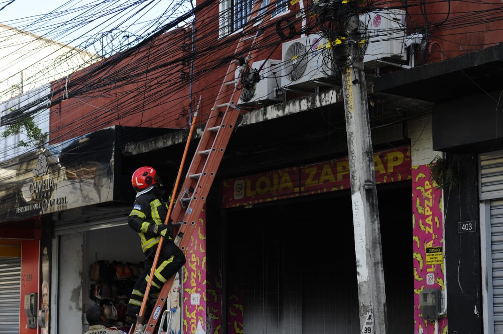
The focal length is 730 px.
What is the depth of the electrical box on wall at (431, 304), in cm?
843.0
